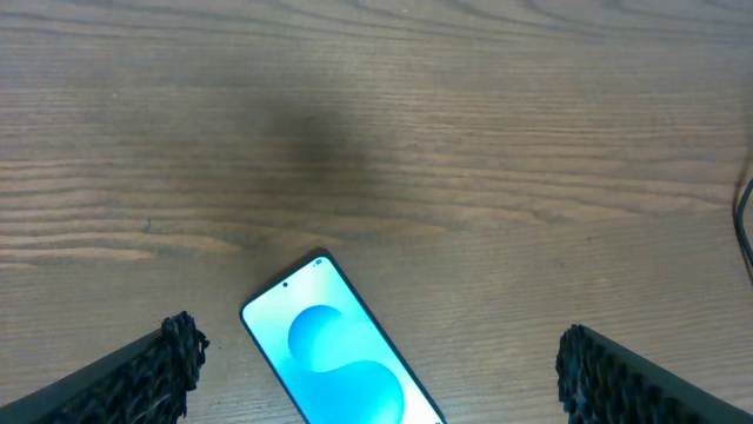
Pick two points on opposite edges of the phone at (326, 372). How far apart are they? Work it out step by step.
Real span ≈ 7.4 cm
Opposite edges: (291, 398), (383, 333)
Apparent span = sqrt((383 - 291)^2 + (398 - 333)^2) = 113 px
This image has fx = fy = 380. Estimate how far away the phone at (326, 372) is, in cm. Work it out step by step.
Distance = focal length * real span / apparent span = 380 * 7.4 / 113 = 24.9 cm
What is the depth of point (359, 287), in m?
0.287
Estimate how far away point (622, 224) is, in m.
0.340
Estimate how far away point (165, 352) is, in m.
0.086
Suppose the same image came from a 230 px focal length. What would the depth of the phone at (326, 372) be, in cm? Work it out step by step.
Distance = focal length * real span / apparent span = 230 * 7.4 / 113 = 15.1 cm
